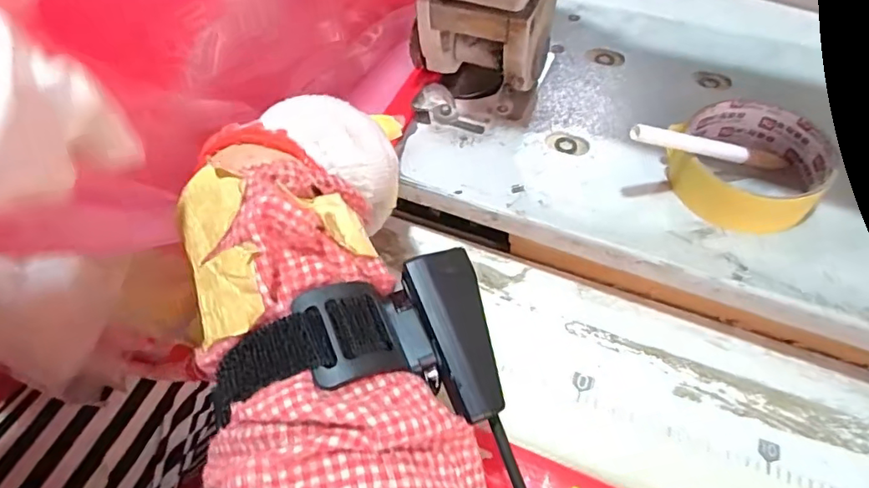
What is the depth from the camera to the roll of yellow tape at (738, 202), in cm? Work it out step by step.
Edge pixels: (664, 162), (838, 162)
Real span across the view ≈ 10.2 cm
Apparent span = 838 − 664 = 174 px
Focal length ≈ 530 px
Distance from the camera = focal length × real span / apparent span = 530 × 10.2 / 174 = 31.1 cm
